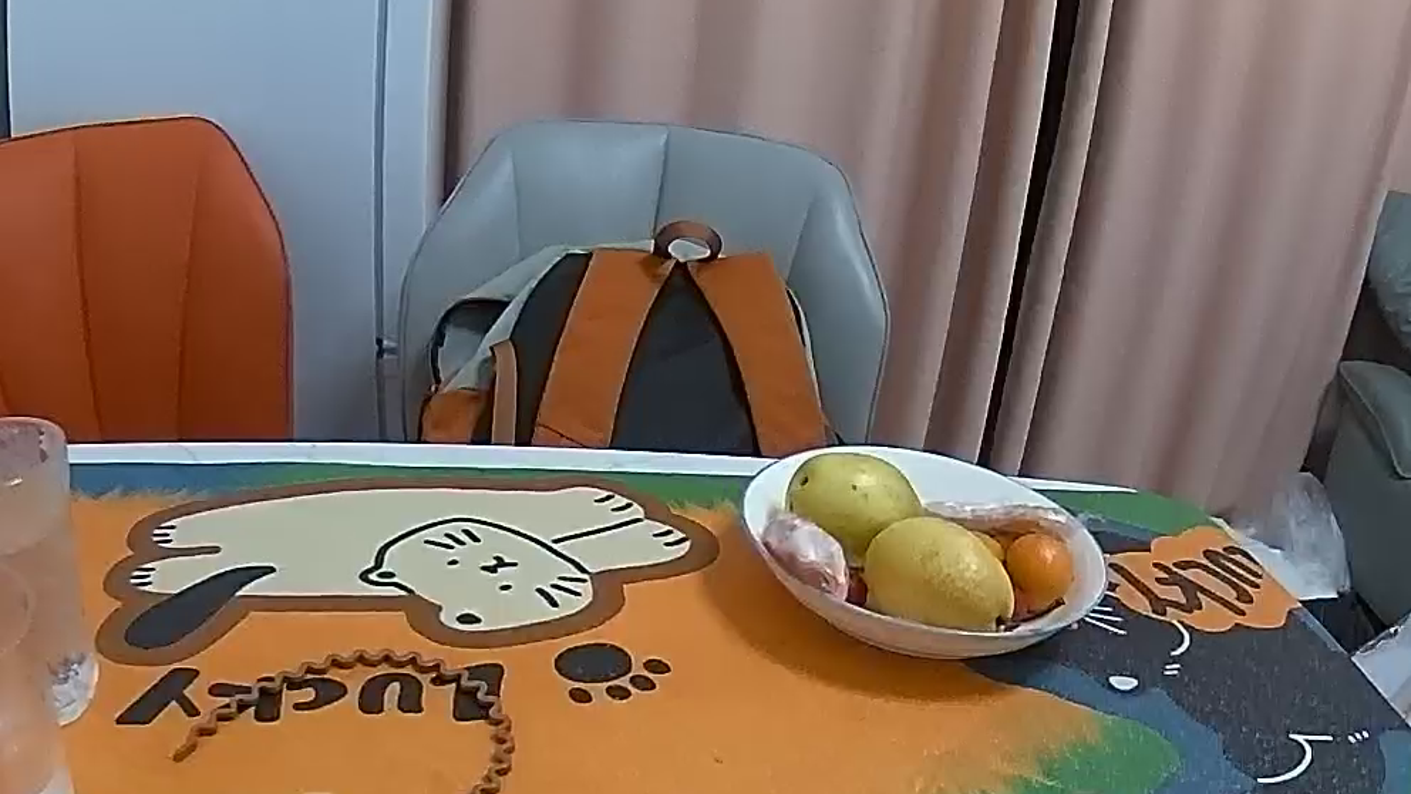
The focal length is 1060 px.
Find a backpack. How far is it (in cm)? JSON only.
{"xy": [664, 346], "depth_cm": 92.9}
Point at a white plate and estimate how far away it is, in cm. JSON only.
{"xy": [933, 641], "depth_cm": 49.0}
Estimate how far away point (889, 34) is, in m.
1.538
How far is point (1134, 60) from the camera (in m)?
1.560
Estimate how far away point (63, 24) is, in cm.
94.7
